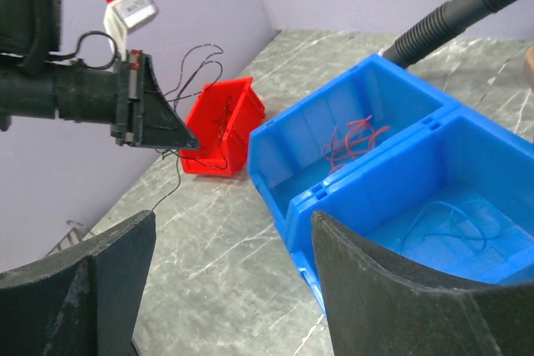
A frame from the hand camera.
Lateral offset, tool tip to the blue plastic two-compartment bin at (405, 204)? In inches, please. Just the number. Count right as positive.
+7.9
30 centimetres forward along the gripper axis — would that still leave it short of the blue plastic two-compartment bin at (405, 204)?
No
